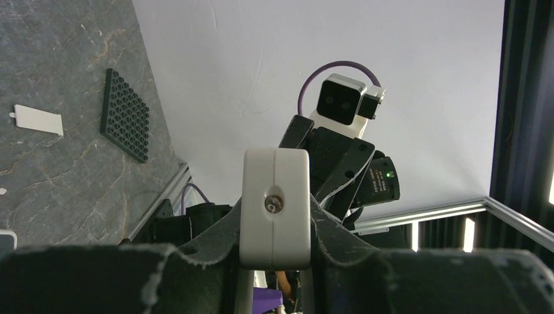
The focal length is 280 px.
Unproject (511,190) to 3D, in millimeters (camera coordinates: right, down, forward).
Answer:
(1961, 280, 2374)

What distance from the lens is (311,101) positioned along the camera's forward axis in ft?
2.575

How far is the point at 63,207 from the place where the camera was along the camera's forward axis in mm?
335

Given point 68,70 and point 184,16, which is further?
point 184,16

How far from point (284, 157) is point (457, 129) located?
0.913 m

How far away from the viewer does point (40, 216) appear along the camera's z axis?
0.301 m

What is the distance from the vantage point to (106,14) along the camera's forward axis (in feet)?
1.658

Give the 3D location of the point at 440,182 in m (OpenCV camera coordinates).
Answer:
(0.505, 0.079, 0.886)

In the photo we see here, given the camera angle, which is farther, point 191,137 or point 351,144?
point 191,137

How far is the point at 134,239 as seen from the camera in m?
0.473

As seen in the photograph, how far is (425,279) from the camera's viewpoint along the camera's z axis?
3.2cm

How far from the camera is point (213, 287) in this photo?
52mm

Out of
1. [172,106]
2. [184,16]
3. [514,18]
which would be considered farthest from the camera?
[514,18]

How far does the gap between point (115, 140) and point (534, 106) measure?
8.915ft

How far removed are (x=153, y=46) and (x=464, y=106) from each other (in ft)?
2.848

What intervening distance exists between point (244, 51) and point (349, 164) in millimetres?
581

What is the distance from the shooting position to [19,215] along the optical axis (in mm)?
277
